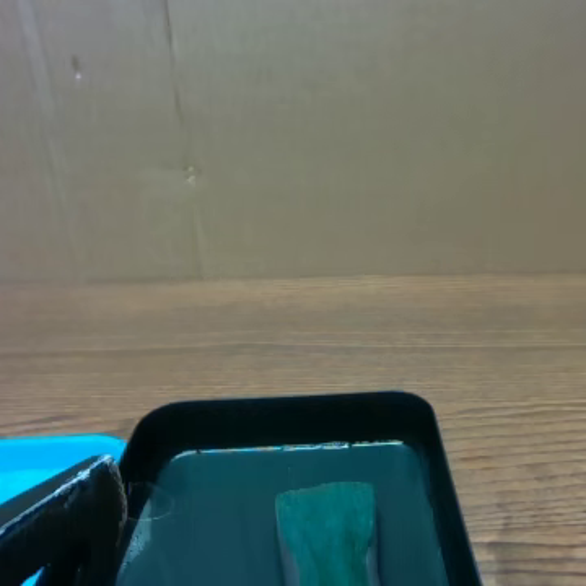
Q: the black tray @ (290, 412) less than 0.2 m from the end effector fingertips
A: no
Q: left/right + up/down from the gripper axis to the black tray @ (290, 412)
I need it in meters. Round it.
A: left by 0.06, then down by 0.15
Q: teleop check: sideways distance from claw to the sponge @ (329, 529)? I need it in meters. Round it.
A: left by 0.02
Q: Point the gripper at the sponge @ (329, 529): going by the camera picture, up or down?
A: down
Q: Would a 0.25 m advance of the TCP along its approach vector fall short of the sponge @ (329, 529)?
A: no
